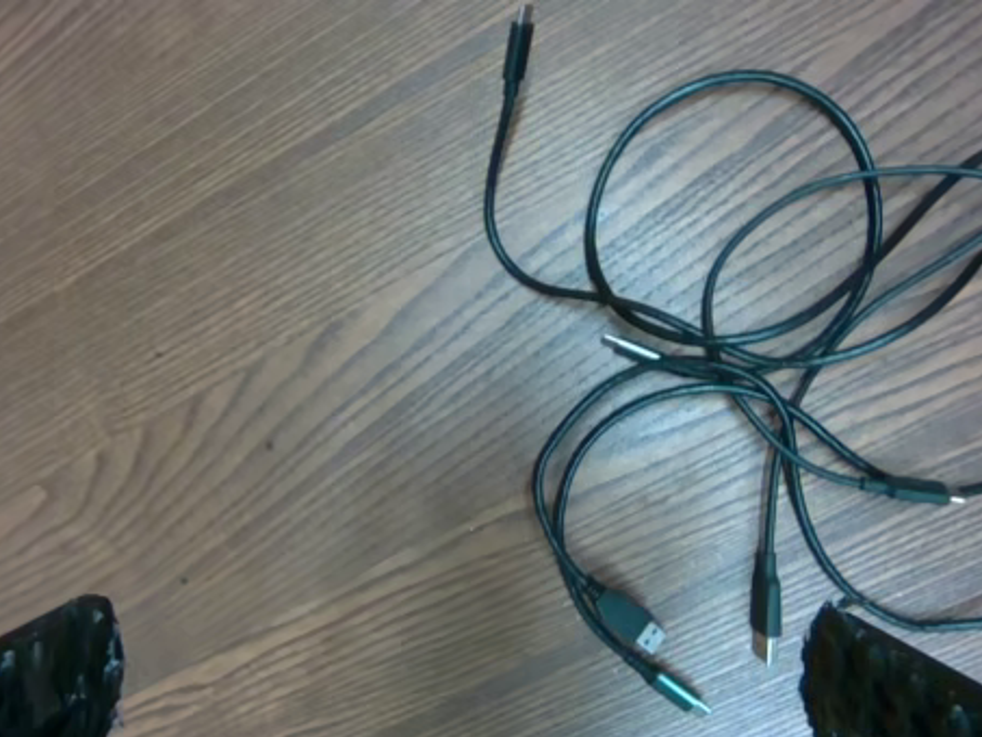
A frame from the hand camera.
Prompt: The gripper must shift which way to line up with the small plug @ (x=627, y=618), left or right?
Response: right

Prompt: Does the TCP fall short of the small plug @ (x=627, y=618) after 100 mm along its heading?
Response: yes

